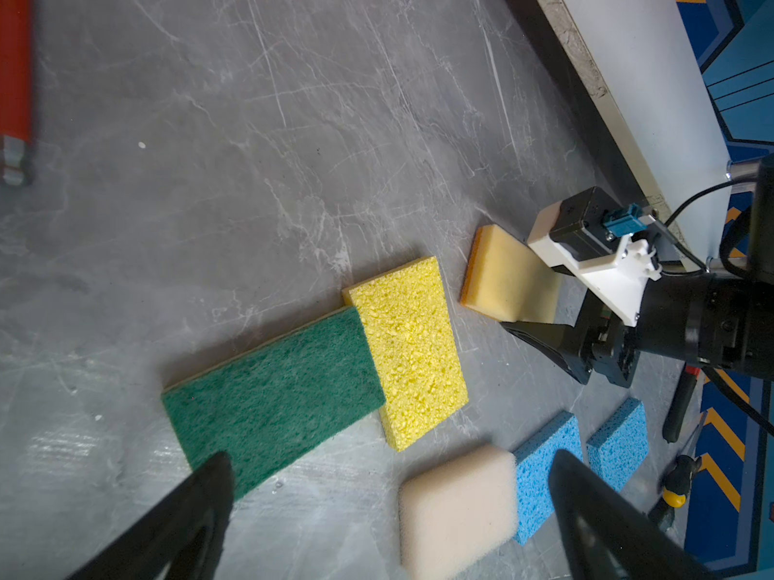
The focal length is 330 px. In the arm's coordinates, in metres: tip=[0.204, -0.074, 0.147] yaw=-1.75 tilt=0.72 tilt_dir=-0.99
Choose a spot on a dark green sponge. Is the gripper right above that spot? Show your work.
Dark green sponge: at (270, 390)
Going straight down, the gripper lands at: (289, 378)
Offset right in the image ≈ -0.010 m
Offset up in the image ≈ -0.005 m
Image right, in the arm's axes = (cos(yaw), sin(yaw)) = (cos(-1.75), sin(-1.75)) = (-0.178, -0.984)
Image up, in the arm's axes = (-sin(yaw), cos(yaw)) = (0.984, -0.178)
Move = offset right × image right + offset up × image up = -0.010 × (-0.178, -0.984) + (-0.005) × (0.984, -0.178) = (-0.003, 0.011) m
Goal = tip + move = (0.204, -0.074) + (-0.003, 0.011) = (0.201, -0.063) m
Distance to move = √((-0.003)² + 0.011²) = 0.011 m
Lined up (within 0.02 m)? 0.011 < 0.02, so yes
